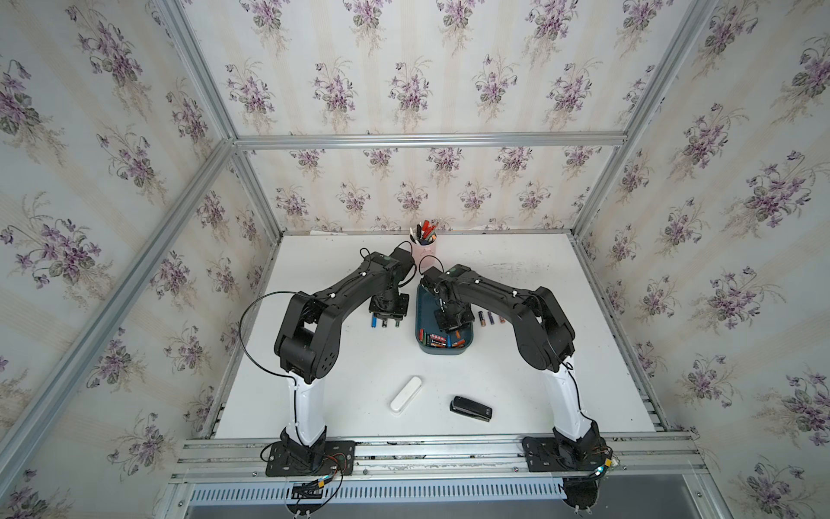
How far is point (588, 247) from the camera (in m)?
1.226
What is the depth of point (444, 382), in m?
0.865
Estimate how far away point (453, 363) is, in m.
0.912
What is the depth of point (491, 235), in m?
1.255
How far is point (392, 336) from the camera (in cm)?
97.2
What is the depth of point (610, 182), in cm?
107.0
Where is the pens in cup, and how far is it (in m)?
(425, 234), 1.086 m
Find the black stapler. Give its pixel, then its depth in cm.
(459, 404), 79.1 cm
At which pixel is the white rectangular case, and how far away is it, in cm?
(399, 402), 79.6 cm
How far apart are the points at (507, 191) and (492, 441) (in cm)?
80.5
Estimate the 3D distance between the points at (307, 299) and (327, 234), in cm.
75.5
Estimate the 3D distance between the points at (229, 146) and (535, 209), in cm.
105.0
